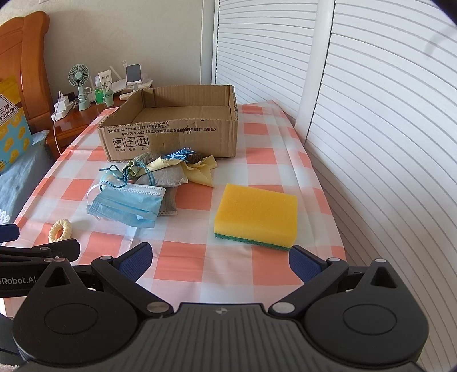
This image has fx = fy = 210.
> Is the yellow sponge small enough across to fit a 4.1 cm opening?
No.
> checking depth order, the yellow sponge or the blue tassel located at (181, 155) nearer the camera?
yellow sponge
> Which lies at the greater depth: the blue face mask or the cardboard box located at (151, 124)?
cardboard box
